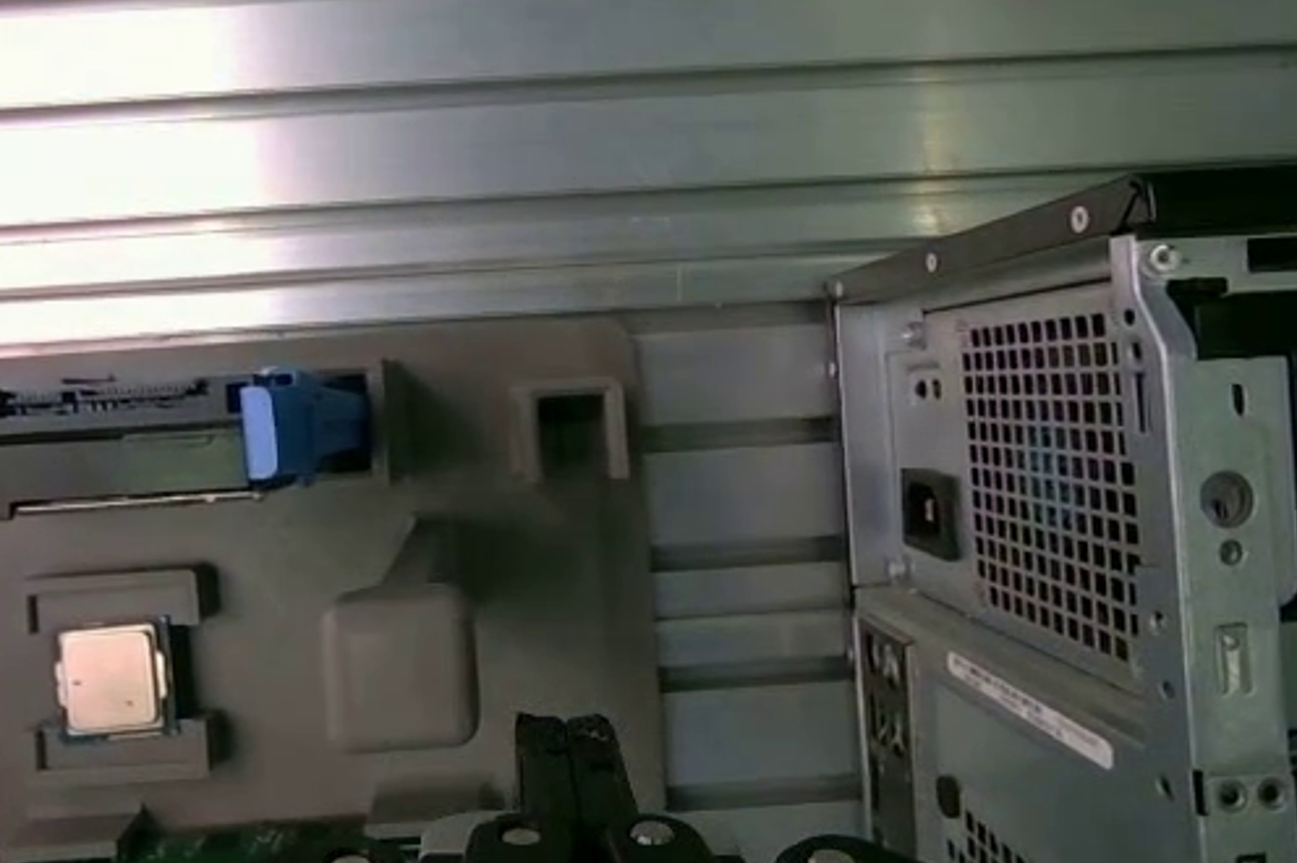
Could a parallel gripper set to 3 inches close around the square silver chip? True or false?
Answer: true
